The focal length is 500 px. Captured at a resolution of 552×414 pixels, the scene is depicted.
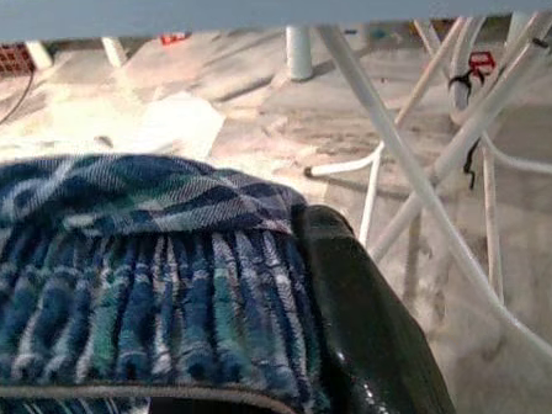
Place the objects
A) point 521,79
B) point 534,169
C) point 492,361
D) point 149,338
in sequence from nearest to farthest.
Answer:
point 149,338
point 521,79
point 492,361
point 534,169

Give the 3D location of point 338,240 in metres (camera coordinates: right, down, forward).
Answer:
(0.009, 0.005, 0.073)

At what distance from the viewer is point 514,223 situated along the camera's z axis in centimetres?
102.7

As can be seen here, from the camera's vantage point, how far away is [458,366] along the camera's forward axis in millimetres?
844

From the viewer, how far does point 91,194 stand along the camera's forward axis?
0.247ft

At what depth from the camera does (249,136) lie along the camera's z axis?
55.34 inches

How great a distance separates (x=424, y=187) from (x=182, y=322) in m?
0.638

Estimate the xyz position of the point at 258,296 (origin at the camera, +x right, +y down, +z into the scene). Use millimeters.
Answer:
(-2, 12, 65)

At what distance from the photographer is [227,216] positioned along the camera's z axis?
0.244 feet

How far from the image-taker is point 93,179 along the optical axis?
0.248 ft

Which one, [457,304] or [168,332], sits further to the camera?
[457,304]

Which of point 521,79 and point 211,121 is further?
point 211,121

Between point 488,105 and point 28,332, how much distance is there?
2.093 feet

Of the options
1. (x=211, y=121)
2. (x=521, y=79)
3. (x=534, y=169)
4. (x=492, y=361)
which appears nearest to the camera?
(x=521, y=79)

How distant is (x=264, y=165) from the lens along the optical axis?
1296 millimetres

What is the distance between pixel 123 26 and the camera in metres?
0.379

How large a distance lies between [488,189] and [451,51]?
0.834ft

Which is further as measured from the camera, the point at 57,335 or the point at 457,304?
the point at 457,304

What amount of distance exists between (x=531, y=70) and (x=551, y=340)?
0.493 m

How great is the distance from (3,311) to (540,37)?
63.2 cm

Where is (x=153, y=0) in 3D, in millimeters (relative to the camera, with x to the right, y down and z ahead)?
(-89, -150, 359)

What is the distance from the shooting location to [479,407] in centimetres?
79.6
